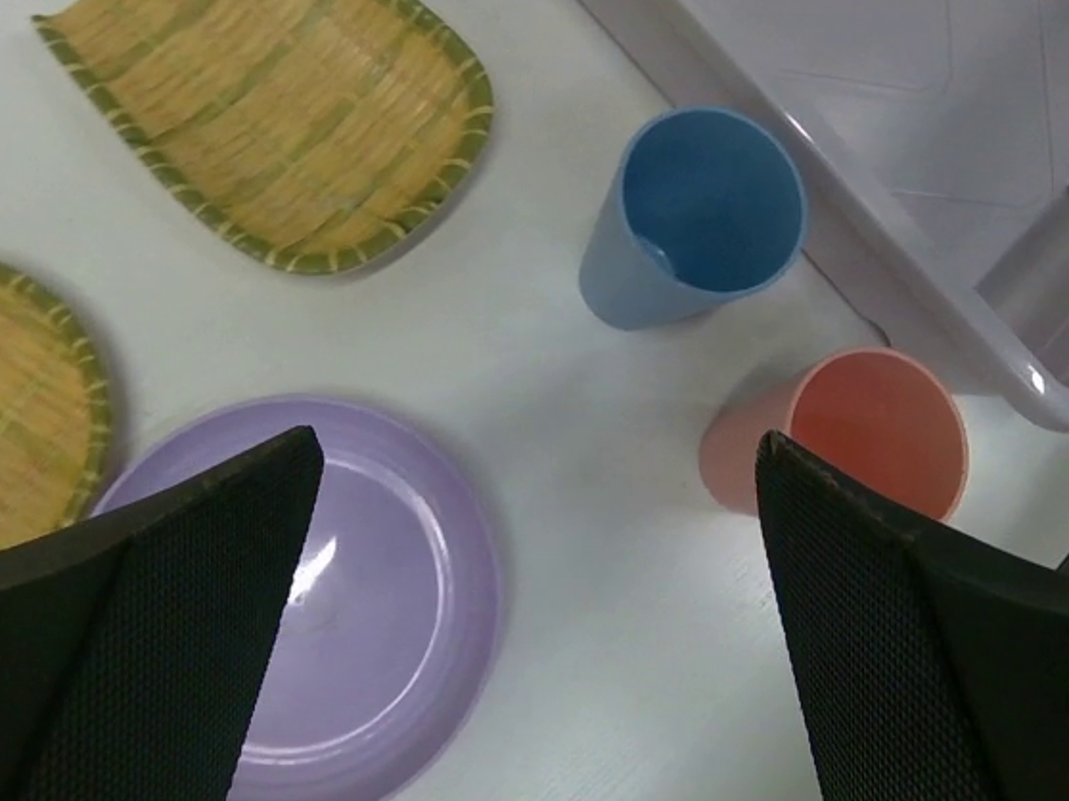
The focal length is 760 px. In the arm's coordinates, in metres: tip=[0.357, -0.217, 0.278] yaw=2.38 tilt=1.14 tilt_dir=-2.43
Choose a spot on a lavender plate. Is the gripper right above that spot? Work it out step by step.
Lavender plate: pixel (386, 646)
Going straight down, the gripper lands at: (453, 504)
Gap right in the picture ≈ -0.030 m
Gap up in the picture ≈ -0.070 m
Picture right, in the arm's axes = (cos(yaw), sin(yaw)) = (cos(2.38), sin(2.38)) = (-0.724, 0.690)
Picture up, in the arm's axes = (-sin(yaw), cos(yaw)) = (-0.690, -0.724)
Move = gap right * picture right + gap up * picture up = -0.030 * (-0.724, 0.690) + (-0.070) * (-0.690, -0.724) = (0.070, 0.030) m
Goal = tip + move = (0.357, -0.217) + (0.070, 0.030) = (0.427, -0.187) m
Distance to move = sqrt(0.070^2 + 0.030^2) = 0.076 m
Lined up (within 0.02 m)? 0.076 >= 0.02, so no
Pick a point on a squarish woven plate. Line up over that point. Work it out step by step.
Squarish woven plate: pixel (305, 106)
Going straight down, the gripper lands at: (453, 504)
Gap right in the picture ≈ -0.092 m
Gap up in the picture ≈ 0.214 m
Picture right, in the arm's axes = (cos(yaw), sin(yaw)) = (cos(2.38), sin(2.38)) = (-0.724, 0.690)
Picture up, in the arm's axes = (-sin(yaw), cos(yaw)) = (-0.690, -0.724)
Move = gap right * picture right + gap up * picture up = -0.092 * (-0.724, 0.690) + 0.214 * (-0.690, -0.724) = (-0.081, -0.218) m
Goal = tip + move = (0.357, -0.217) + (-0.081, -0.218) = (0.276, -0.435) m
Distance to move = sqrt((-0.081)^2 + (-0.218)^2) = 0.233 m
Lined up before moving (within 0.02 m)? 0.233 >= 0.02, so no
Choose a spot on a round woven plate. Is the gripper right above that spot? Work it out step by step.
Round woven plate: pixel (29, 384)
Going straight down, the gripper lands at: (453, 504)
Gap right in the picture ≈ -0.205 m
Gap up in the picture ≈ 0.051 m
Picture right, in the arm's axes = (cos(yaw), sin(yaw)) = (cos(2.38), sin(2.38)) = (-0.724, 0.690)
Picture up, in the arm's axes = (-sin(yaw), cos(yaw)) = (-0.690, -0.724)
Move = gap right * picture right + gap up * picture up = -0.205 * (-0.724, 0.690) + 0.051 * (-0.690, -0.724) = (0.113, -0.178) m
Goal = tip + move = (0.357, -0.217) + (0.113, -0.178) = (0.470, -0.395) m
Distance to move = sqrt(0.113^2 + (-0.178)^2) = 0.211 m
Lined up (within 0.02 m)? 0.211 >= 0.02, so no
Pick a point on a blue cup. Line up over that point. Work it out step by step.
Blue cup: pixel (702, 225)
Going straight down, the gripper lands at: (453, 504)
Gap right in the picture ≈ 0.122 m
Gap up in the picture ≈ 0.148 m
Picture right, in the arm's axes = (cos(yaw), sin(yaw)) = (cos(2.38), sin(2.38)) = (-0.724, 0.690)
Picture up, in the arm's axes = (-sin(yaw), cos(yaw)) = (-0.690, -0.724)
Move = gap right * picture right + gap up * picture up = 0.122 * (-0.724, 0.690) + 0.148 * (-0.690, -0.724) = (-0.190, -0.023) m
Goal = tip + move = (0.357, -0.217) + (-0.190, -0.023) = (0.167, -0.240) m
Distance to move = sqrt((-0.190)^2 + (-0.023)^2) = 0.191 m
Lined up before moving (within 0.02 m)? 0.191 >= 0.02, so no
